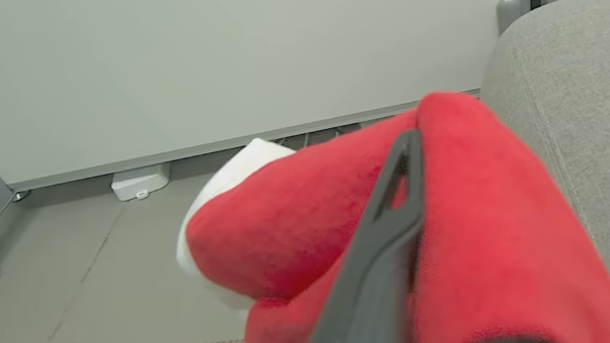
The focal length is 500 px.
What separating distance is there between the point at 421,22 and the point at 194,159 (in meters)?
0.54

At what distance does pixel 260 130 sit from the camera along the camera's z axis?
2.947 ft

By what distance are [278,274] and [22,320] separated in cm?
85.7

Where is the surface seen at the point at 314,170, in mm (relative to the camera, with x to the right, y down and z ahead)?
(2, 0, 123)

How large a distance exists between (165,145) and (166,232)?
0.15 metres

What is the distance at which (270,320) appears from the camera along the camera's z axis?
135 mm

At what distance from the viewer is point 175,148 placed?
946mm

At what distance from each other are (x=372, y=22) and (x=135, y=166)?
1.659ft

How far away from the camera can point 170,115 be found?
0.90 m

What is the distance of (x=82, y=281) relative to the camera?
34.85 inches

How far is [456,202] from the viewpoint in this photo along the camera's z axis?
0.255 feet

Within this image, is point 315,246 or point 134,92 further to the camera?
point 134,92

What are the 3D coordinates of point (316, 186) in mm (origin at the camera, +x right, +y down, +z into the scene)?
(3, 3, 121)

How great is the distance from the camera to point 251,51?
2.621ft

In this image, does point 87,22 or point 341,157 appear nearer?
point 341,157

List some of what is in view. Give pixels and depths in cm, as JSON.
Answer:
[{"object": "garment", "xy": [499, 246], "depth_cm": 6.8}]

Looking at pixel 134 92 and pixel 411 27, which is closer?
pixel 411 27

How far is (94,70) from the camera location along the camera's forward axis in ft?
2.78
